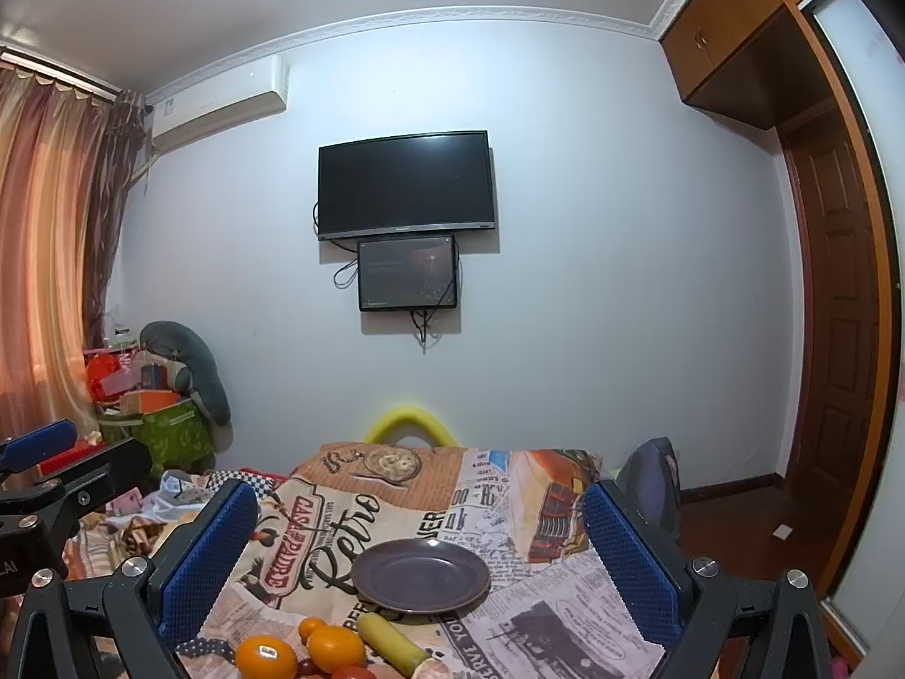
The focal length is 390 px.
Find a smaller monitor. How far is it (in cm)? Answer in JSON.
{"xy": [400, 272], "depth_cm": 145.9}
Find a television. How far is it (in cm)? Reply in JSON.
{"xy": [431, 181], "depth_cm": 139.4}
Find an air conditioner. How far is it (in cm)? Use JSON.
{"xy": [251, 91], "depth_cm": 133.0}
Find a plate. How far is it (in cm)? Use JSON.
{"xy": [410, 576], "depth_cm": 50.3}
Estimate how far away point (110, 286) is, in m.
1.640
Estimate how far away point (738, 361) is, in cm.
140.0
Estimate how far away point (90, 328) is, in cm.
149.6
